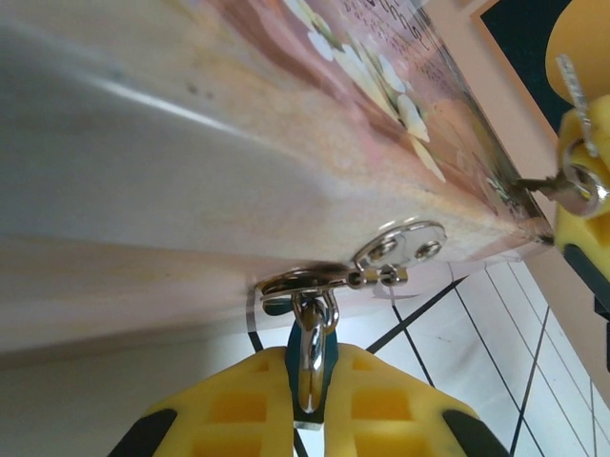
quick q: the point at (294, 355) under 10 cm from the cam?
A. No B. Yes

B.

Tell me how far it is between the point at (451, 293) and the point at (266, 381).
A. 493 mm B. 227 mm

B.

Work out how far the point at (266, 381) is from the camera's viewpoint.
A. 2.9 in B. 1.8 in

A.

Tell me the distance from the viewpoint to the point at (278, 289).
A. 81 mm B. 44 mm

A.

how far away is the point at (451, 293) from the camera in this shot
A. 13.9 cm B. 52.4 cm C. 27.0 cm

C.

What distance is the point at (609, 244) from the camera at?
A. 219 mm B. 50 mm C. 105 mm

C.

